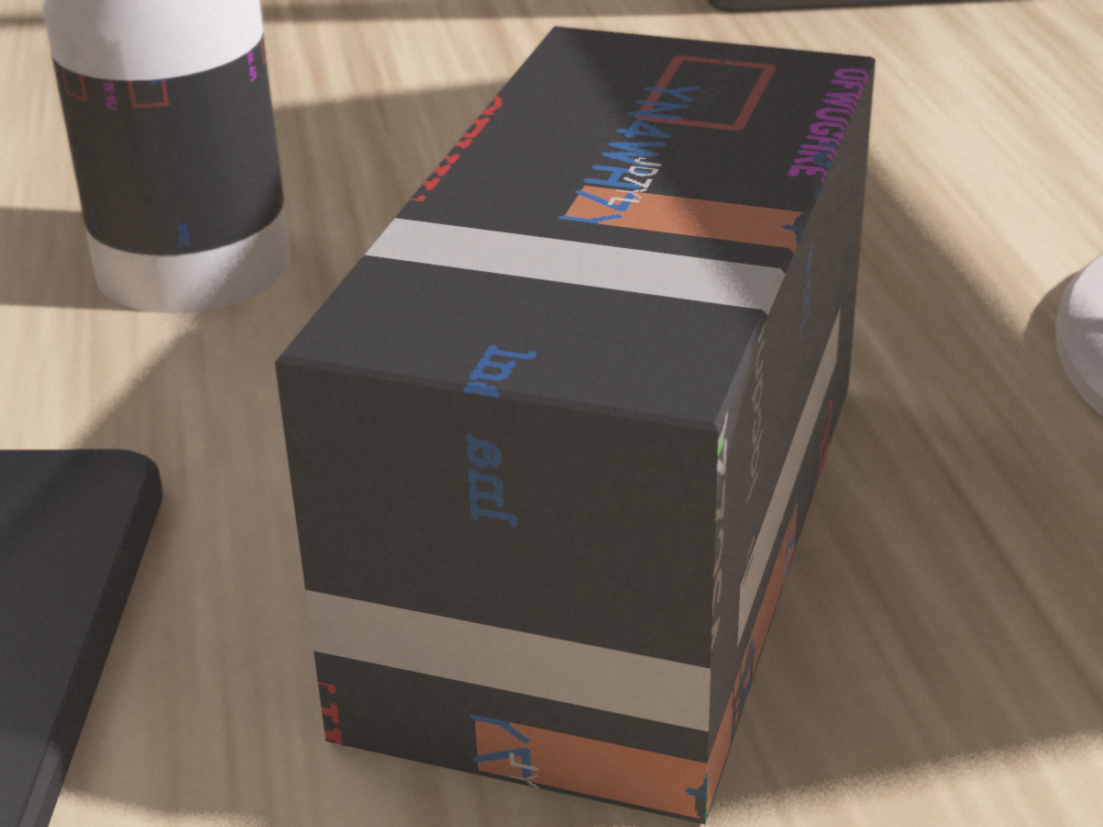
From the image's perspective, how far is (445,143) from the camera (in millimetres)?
473

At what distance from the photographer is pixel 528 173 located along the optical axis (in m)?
0.290

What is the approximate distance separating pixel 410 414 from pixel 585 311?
3.0cm

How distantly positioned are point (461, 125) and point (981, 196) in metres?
0.141

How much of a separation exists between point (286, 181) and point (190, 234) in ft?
0.227

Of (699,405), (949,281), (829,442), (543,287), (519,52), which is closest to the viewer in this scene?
(699,405)

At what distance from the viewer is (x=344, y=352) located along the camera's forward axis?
245 mm

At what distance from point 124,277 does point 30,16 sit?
0.647 ft

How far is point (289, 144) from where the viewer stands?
1.559 ft

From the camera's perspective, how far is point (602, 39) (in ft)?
1.104

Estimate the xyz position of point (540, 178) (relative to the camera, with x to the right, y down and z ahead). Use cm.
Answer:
(-0.2, -3.9, 28.8)

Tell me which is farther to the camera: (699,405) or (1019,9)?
(1019,9)

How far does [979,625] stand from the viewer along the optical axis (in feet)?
1.005

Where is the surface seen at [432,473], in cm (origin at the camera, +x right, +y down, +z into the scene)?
(-1.7, 0.8, 24.7)

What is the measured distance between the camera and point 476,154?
29.6 cm

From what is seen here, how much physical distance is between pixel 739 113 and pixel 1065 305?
112 mm

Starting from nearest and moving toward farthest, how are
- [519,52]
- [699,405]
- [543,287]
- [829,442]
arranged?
[699,405], [543,287], [829,442], [519,52]

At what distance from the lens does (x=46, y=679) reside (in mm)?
289

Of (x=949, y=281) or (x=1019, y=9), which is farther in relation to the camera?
(x=1019, y=9)

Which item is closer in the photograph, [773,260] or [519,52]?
[773,260]

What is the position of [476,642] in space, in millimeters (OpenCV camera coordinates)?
(-11, 34, 263)

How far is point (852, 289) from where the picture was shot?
0.348m

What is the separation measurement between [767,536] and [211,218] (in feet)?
0.543
